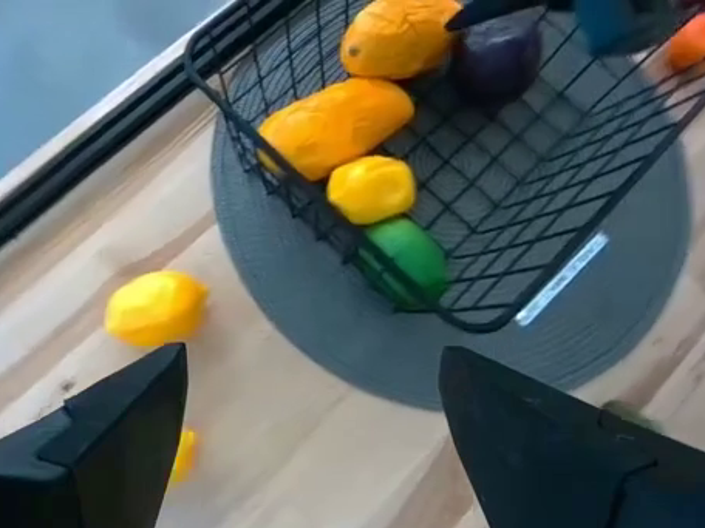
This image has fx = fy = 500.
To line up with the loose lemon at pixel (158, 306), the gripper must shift left.
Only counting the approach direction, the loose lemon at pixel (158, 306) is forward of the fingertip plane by 20cm.
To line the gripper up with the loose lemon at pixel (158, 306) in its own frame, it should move 9cm to the left and 7cm down.
